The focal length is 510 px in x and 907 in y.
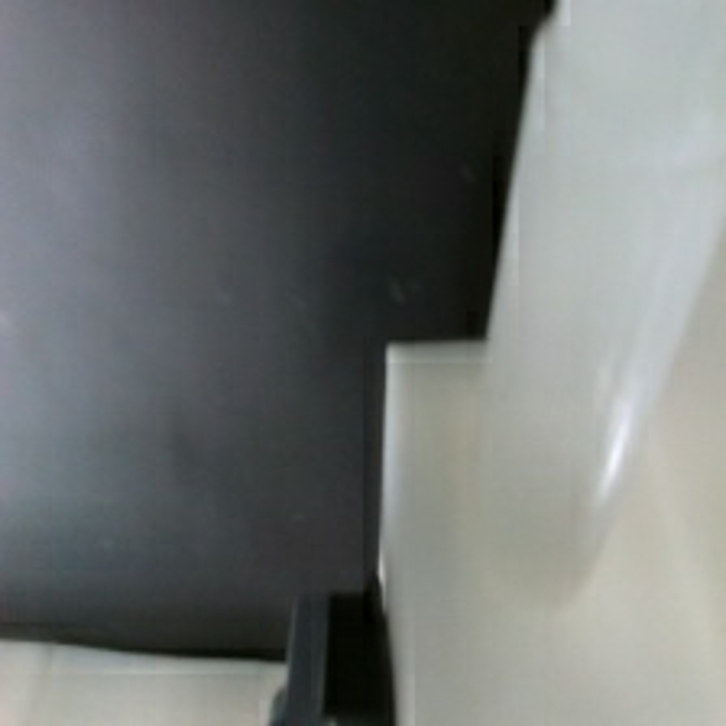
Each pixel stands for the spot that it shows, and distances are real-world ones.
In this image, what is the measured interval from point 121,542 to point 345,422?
5.4 cm

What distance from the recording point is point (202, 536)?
10.9 centimetres

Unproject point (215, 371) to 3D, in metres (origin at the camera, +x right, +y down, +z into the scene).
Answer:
(-0.026, 0.001, 0.089)

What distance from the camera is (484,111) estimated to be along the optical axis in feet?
0.220

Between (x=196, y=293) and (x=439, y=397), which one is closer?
(x=196, y=293)

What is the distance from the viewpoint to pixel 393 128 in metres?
0.068

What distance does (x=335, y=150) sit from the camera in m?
0.070

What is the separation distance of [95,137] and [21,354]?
3.3cm

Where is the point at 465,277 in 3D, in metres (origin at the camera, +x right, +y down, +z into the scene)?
(0.015, -0.007, 0.079)

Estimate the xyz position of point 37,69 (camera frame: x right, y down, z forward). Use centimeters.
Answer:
(-4.3, -2.1, 6.6)

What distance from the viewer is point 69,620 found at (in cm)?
12.5

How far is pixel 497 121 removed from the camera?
68mm

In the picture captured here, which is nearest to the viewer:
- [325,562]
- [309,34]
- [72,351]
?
[309,34]

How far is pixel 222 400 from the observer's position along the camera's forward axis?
3.60 inches

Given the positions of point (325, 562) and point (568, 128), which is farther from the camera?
point (325, 562)

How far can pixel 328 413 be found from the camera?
0.092 metres

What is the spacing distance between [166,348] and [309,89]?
0.038m

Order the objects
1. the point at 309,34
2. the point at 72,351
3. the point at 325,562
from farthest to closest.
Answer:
the point at 325,562
the point at 72,351
the point at 309,34

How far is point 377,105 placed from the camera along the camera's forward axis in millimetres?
67

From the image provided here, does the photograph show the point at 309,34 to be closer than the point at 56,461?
Yes

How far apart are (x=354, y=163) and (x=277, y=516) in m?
0.051
